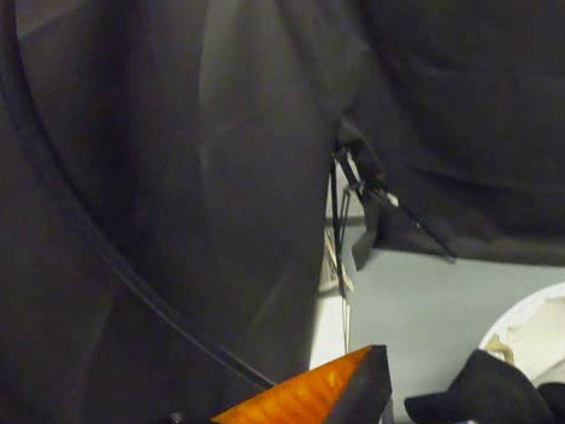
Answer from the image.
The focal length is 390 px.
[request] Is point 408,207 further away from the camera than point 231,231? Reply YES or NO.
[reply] YES
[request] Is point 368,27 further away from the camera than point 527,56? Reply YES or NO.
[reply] YES
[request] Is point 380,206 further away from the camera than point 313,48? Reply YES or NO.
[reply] YES
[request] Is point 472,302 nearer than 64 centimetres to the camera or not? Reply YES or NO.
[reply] NO
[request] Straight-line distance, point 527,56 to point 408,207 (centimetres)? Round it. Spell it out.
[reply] Fifty-nine centimetres
